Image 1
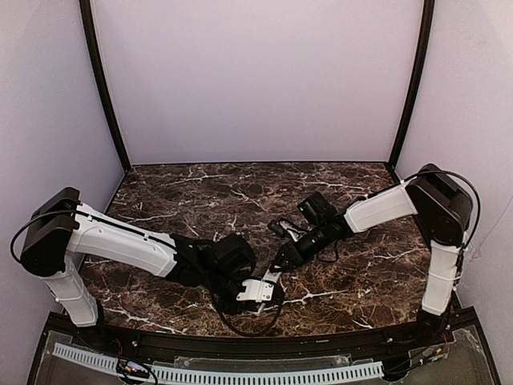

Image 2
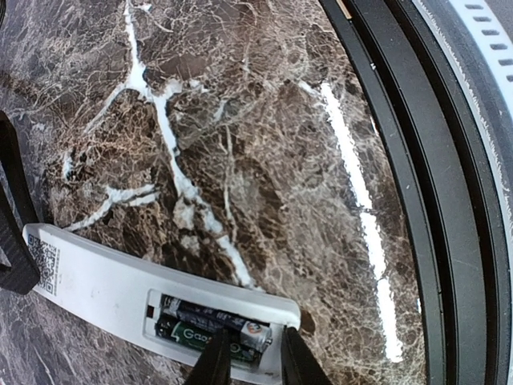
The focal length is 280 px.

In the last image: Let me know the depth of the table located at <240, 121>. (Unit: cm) approximately 12.6 cm
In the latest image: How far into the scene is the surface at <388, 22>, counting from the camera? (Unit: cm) approximately 11.9 cm
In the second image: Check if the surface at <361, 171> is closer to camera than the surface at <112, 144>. yes
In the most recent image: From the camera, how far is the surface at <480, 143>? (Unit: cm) approximately 10.5 cm
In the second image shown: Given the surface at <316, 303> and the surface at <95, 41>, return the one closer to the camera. the surface at <316, 303>
